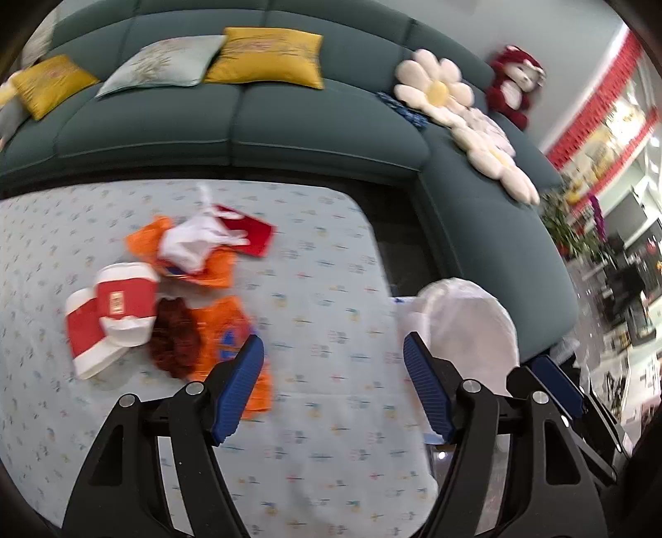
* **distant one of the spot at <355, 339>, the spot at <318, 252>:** spot at <318, 252>
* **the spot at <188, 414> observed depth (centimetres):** 6.2
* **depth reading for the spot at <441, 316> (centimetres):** 44.9
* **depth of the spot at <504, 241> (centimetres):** 64.0
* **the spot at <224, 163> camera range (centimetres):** 75.7
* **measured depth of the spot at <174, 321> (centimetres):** 21.8
